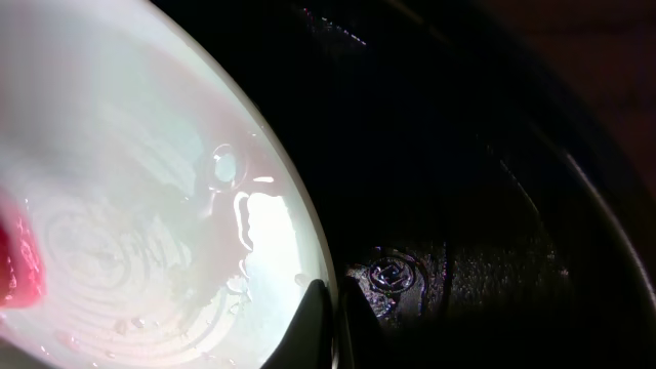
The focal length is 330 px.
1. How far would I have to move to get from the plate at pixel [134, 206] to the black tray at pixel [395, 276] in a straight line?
Just about 0.084 m.
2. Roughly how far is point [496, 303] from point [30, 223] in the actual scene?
Estimated: 0.157 m.
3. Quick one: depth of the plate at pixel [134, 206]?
Around 0.105 m.
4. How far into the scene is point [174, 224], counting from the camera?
Close to 0.104 m.
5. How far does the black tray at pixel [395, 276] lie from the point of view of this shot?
Close to 0.101 m.
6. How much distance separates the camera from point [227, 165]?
Estimated at 0.094 m.
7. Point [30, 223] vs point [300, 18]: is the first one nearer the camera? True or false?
false
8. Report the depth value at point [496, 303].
Maybe 0.100 m.
